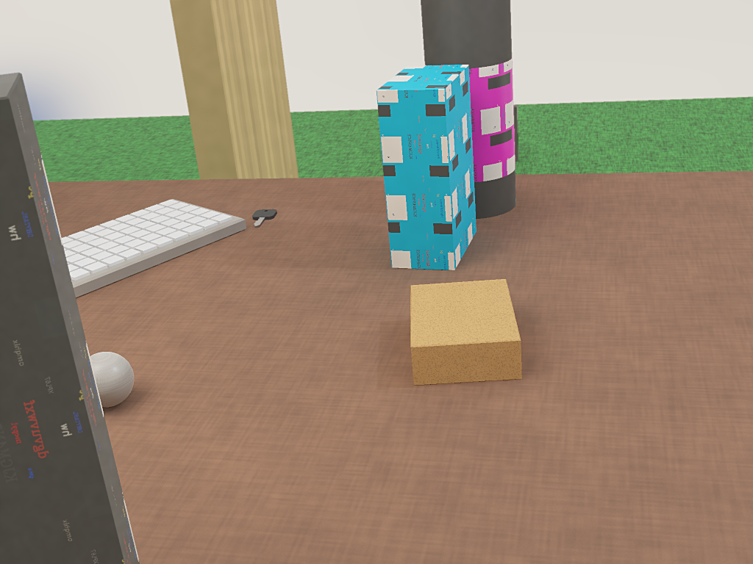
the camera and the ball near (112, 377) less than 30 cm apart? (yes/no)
no

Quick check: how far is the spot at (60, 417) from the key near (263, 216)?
65 cm

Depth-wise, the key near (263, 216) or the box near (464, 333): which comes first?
the box

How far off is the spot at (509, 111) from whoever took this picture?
94 cm

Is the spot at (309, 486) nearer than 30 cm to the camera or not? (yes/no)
no

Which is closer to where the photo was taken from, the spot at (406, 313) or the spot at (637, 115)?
the spot at (406, 313)

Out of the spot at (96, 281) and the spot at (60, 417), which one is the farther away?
the spot at (96, 281)

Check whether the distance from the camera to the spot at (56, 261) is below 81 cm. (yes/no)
yes

